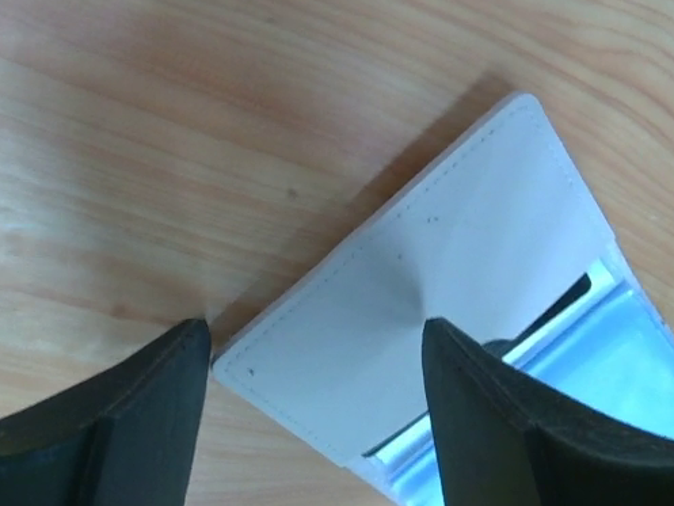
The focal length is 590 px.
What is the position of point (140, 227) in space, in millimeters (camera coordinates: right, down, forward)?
(-46, -6, 134)

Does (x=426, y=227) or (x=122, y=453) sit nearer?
(x=122, y=453)

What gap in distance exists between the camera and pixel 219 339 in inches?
5.99

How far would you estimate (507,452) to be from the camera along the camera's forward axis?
8.0 centimetres

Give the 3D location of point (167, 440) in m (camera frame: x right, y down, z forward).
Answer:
(-0.033, 0.036, 0.111)

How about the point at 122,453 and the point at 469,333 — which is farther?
the point at 469,333

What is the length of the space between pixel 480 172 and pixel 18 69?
10.6 cm

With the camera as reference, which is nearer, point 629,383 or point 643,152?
point 643,152

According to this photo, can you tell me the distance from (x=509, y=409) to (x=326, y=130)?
0.077 meters

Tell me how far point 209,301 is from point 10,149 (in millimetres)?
57

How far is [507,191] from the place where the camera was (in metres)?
0.152

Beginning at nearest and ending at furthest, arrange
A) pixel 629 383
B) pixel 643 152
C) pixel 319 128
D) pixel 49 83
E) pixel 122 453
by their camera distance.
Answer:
1. pixel 122 453
2. pixel 49 83
3. pixel 319 128
4. pixel 643 152
5. pixel 629 383

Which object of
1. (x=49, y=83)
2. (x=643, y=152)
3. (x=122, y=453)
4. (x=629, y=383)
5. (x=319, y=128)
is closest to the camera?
(x=122, y=453)

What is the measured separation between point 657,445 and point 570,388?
122 millimetres

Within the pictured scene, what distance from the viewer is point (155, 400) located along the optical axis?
103 millimetres

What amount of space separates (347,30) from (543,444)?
95mm

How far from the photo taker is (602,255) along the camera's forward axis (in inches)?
6.67

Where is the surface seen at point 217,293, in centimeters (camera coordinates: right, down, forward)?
(-3.0, 1.0, 14.7)

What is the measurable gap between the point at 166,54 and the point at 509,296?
109mm

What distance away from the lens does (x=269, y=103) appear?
131mm

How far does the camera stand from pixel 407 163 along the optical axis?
5.77 inches

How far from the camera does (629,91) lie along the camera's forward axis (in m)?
0.156

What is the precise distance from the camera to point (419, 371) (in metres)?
0.169
